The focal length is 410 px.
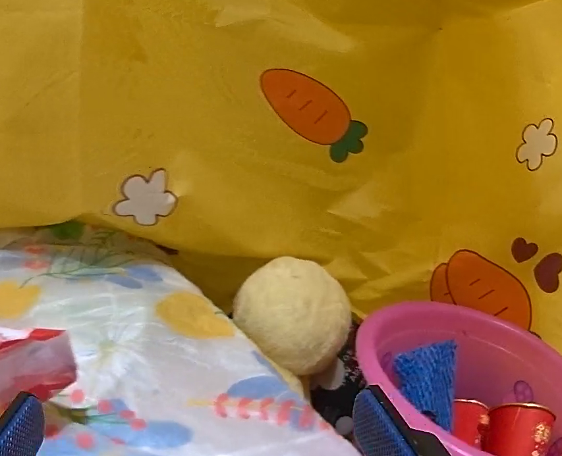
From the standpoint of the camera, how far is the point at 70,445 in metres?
0.200

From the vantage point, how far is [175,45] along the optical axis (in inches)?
14.86

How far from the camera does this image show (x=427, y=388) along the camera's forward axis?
1.135ft

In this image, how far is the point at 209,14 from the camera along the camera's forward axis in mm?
418

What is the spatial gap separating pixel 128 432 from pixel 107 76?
28.3 cm

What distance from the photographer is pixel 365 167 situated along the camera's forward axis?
1.858 feet

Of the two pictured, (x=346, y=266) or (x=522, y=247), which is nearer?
(x=522, y=247)

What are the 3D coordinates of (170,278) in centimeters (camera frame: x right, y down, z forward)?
(-11.7, 5.4, 41.5)

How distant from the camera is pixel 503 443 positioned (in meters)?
0.270

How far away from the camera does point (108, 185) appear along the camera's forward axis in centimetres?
35.1

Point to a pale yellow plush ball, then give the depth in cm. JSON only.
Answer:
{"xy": [293, 314], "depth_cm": 41.6}

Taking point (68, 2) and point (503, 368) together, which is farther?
point (503, 368)

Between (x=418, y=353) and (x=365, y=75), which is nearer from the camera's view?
(x=418, y=353)

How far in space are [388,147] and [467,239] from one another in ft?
0.557

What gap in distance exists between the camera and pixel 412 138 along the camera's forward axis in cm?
55.2

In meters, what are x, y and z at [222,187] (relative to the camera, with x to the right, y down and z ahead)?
(-0.066, -0.046, 0.454)

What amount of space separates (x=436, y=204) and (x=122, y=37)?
1.429 ft

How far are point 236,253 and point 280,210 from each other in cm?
8.7
